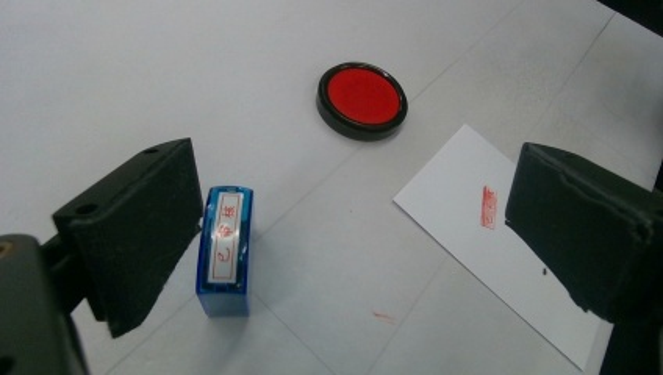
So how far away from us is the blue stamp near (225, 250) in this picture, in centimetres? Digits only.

13.3

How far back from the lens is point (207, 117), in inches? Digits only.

9.0

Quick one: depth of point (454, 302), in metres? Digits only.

0.201

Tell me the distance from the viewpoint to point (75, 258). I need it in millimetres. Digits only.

61

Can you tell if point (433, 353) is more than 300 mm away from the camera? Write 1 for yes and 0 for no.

0

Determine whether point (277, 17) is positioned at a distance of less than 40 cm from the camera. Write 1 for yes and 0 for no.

1

